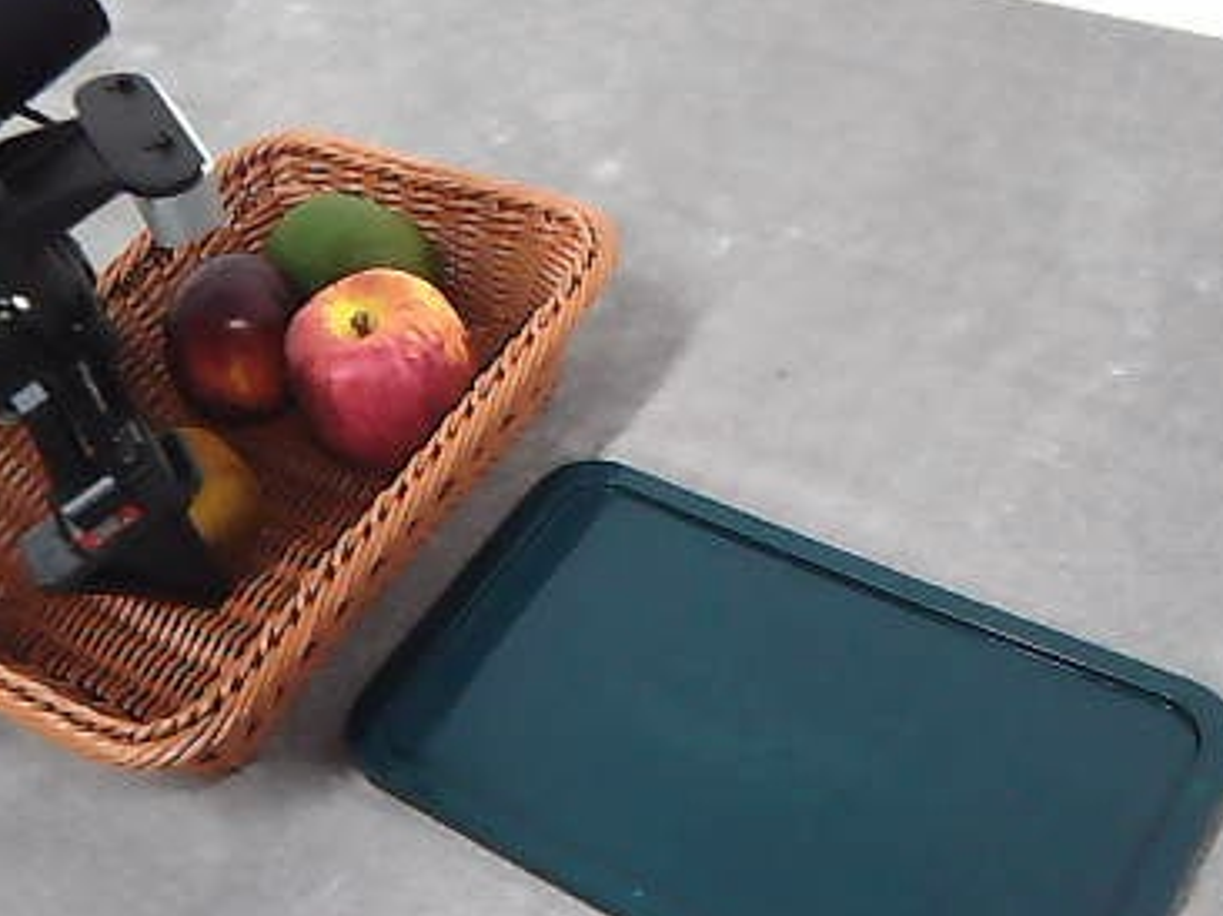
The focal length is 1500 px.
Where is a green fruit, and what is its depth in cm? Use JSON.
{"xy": [342, 235], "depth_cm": 60.2}
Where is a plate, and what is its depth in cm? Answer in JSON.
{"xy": [793, 767], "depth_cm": 49.8}
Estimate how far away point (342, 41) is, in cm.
81.4
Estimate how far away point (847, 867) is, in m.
0.47
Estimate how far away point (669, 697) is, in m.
0.52
